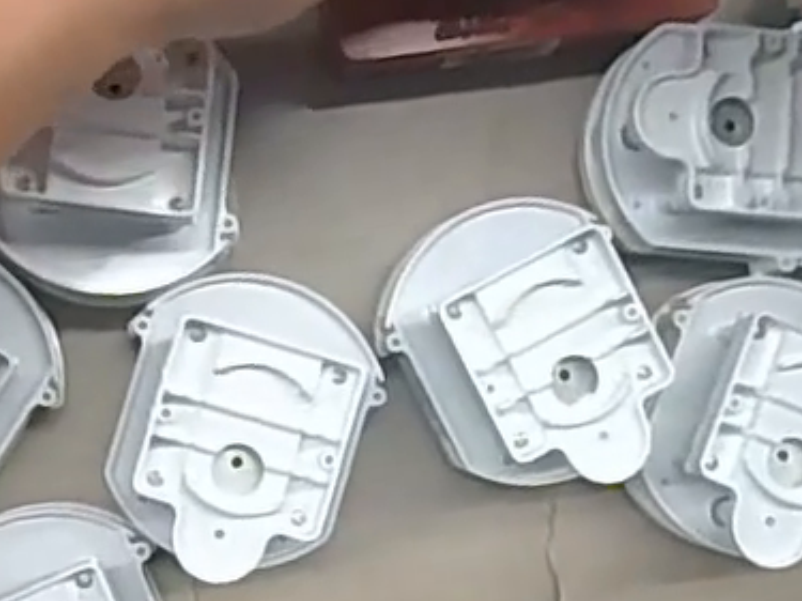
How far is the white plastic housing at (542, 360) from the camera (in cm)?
31.5
